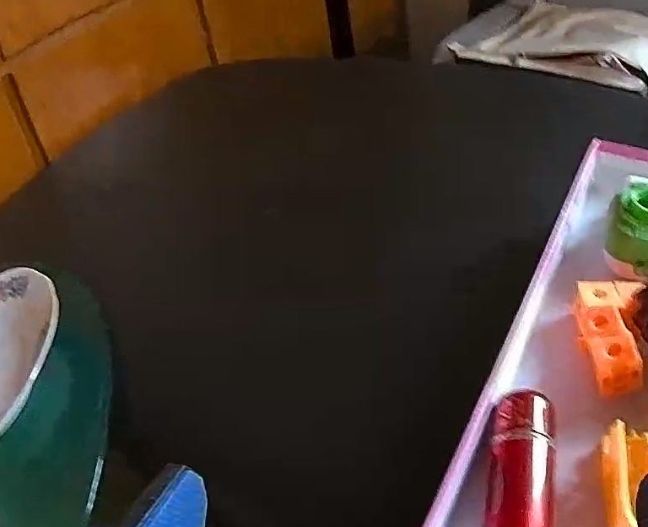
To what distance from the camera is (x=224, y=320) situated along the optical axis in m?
0.337

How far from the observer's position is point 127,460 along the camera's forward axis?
273 mm

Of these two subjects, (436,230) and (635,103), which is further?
(635,103)

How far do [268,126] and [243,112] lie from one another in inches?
2.86

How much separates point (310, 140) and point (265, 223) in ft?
0.440

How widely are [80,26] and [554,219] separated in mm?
736

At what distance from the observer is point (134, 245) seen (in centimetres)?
44.1

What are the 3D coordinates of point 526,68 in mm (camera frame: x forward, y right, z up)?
(607, 253, 261)

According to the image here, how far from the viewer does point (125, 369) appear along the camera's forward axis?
32.8cm

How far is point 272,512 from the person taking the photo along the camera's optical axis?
228 mm

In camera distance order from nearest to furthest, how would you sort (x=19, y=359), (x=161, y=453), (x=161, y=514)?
(x=161, y=514), (x=161, y=453), (x=19, y=359)

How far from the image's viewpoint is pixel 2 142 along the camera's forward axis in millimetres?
634

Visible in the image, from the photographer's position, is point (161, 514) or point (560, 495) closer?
point (161, 514)

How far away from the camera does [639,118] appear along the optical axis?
0.416 meters

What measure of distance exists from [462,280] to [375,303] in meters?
0.055

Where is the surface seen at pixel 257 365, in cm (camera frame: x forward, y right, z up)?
(30.1, -4.0, -5.9)

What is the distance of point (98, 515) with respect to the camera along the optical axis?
25.1cm

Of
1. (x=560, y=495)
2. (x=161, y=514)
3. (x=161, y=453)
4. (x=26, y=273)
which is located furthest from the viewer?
(x=26, y=273)

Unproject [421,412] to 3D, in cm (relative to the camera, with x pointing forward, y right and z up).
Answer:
(24.8, 4.8, -7.4)

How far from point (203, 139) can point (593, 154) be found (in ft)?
1.383

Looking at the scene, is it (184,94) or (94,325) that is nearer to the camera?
(94,325)

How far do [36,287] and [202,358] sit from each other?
0.545ft

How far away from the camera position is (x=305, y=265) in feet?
1.180
